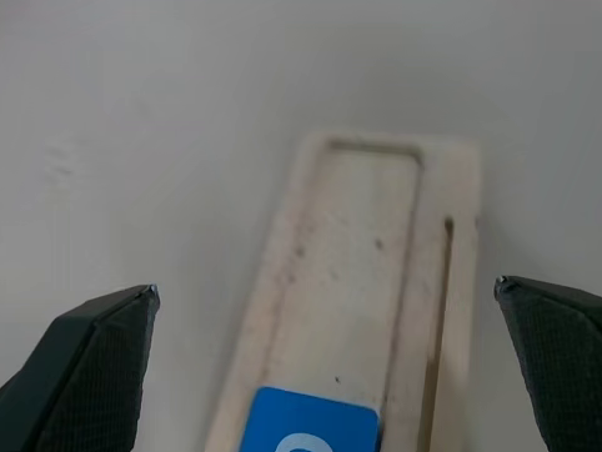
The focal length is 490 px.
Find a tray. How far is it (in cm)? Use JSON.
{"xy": [355, 145], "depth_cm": 16.7}
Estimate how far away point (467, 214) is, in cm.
14.8
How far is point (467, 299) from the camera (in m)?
0.133
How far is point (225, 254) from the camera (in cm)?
15.4
